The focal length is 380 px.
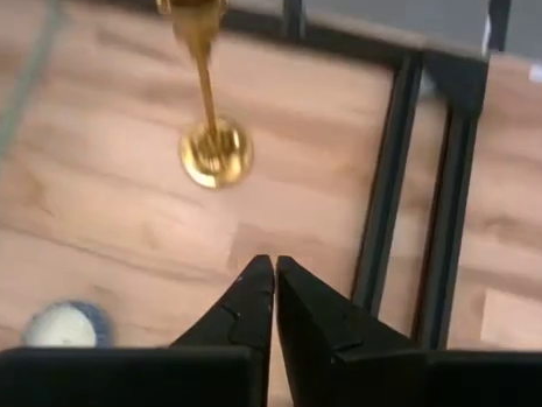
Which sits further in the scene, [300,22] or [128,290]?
[300,22]

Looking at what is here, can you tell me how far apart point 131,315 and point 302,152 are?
21.1 centimetres

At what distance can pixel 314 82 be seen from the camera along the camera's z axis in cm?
37.7

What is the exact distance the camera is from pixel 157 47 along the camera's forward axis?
14.48 inches

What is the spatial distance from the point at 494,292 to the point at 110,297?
326 mm

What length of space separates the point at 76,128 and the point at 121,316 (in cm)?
17.9

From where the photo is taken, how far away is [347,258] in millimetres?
340

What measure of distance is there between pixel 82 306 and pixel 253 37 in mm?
297

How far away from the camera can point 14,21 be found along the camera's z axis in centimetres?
36.1

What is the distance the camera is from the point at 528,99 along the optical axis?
38.1 cm

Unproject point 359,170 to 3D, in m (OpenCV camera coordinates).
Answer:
(0.082, -0.030, 0.360)

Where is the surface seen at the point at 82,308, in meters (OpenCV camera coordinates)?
(-0.145, 0.081, 0.277)

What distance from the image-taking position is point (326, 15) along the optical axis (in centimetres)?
39.1

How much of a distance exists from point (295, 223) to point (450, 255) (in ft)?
0.434

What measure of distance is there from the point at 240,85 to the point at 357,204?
0.523ft

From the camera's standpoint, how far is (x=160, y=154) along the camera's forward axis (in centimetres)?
34.5

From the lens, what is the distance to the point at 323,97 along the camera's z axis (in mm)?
374

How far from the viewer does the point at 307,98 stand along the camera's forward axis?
37.2 centimetres

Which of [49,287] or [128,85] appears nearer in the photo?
[49,287]

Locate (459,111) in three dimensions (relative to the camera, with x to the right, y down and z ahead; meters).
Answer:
(0.174, -0.085, 0.364)
